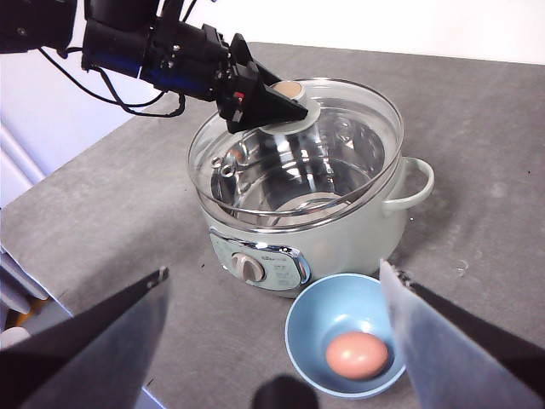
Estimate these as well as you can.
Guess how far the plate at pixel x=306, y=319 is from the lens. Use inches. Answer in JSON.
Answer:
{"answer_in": 15.8}
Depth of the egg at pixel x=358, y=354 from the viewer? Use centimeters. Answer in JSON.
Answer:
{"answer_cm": 35.9}
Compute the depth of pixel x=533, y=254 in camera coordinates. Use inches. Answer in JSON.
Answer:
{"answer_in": 16.9}
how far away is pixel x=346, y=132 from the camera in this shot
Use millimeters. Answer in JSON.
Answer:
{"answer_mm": 468}
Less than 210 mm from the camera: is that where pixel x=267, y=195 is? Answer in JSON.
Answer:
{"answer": false}
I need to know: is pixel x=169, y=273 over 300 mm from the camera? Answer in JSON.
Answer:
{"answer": true}
